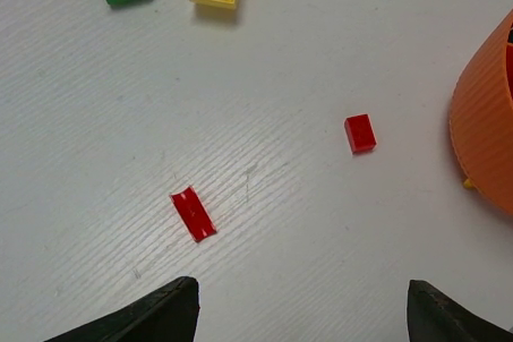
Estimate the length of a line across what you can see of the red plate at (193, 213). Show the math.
Real span: about 3.4 cm
Opposite edges: (181, 192), (206, 237)
Span in the image = sqrt((206 - 181)^2 + (237 - 192)^2) = 51 px
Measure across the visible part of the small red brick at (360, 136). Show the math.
Real span: about 2.7 cm
Opposite edges: (354, 115), (365, 152)
Span in the image = sqrt((365 - 354)^2 + (152 - 115)^2) = 39 px
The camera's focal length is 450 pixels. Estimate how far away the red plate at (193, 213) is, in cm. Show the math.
Distance from the camera = focal length * real span / span in the image = 450 * 3.4 / 51 = 30.0 cm
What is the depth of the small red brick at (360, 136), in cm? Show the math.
Distance from the camera = focal length * real span / span in the image = 450 * 2.7 / 39 = 31.2 cm
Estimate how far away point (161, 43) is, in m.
0.31
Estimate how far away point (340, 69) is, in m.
0.33
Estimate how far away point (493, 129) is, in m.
0.26
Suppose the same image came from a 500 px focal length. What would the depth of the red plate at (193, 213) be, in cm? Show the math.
Distance from the camera = focal length * real span / span in the image = 500 * 3.4 / 51 = 33.3 cm
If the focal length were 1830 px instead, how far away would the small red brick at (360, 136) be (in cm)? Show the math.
Distance from the camera = focal length * real span / span in the image = 1830 * 2.7 / 39 = 126.7 cm
